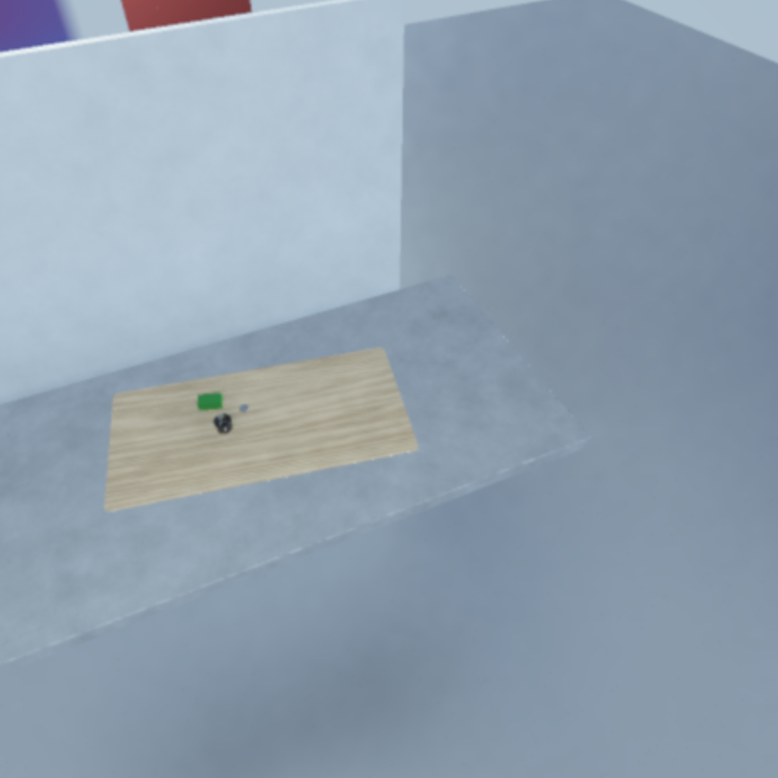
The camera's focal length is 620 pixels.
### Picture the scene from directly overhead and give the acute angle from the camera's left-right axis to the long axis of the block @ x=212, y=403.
7°.

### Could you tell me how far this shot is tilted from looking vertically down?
43°.

